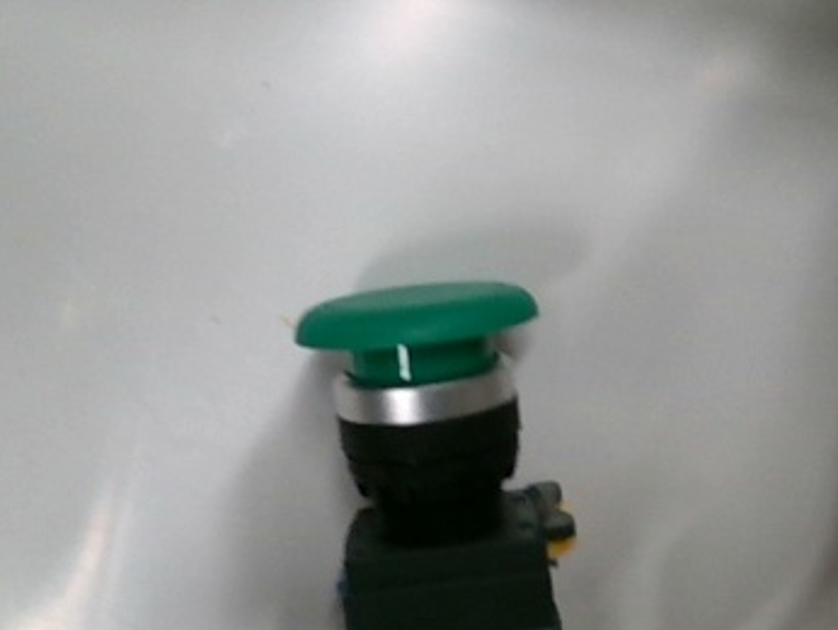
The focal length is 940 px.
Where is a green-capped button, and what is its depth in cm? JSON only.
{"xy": [429, 333], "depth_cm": 14.5}
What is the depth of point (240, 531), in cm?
17.8
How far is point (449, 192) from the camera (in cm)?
17.0
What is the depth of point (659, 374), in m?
0.178
